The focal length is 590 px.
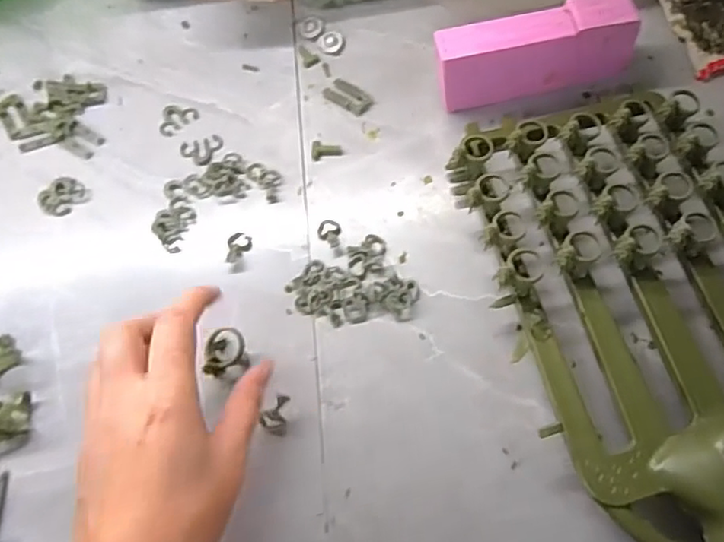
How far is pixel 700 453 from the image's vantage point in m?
0.321

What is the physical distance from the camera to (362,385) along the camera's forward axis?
41.5 centimetres

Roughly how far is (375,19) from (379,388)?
0.337m

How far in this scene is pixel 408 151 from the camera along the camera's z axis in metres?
0.476

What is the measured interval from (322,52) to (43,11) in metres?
0.264

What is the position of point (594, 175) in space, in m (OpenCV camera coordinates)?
(0.174, -0.071, 0.410)

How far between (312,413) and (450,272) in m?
0.132

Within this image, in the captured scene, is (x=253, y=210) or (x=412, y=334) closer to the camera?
(x=412, y=334)

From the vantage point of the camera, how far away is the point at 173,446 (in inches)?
12.66

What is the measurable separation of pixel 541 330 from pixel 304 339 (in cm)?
16.4

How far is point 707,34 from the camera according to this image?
46.2 cm

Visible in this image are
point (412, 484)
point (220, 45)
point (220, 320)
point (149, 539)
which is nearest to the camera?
point (149, 539)

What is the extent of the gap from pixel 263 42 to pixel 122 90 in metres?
0.123

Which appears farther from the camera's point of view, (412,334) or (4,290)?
(4,290)

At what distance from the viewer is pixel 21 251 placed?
1.621ft

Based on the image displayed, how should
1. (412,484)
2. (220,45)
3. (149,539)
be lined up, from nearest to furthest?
(149,539)
(412,484)
(220,45)

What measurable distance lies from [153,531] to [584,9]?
42.6 cm

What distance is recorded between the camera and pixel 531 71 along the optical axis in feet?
1.464

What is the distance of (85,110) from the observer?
0.531 m

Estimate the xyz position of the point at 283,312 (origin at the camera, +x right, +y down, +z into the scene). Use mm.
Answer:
(-50, 25, 449)

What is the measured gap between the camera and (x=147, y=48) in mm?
551

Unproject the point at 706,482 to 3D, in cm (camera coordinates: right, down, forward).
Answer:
(18.7, 11.4, 30.9)

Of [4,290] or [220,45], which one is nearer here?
[4,290]
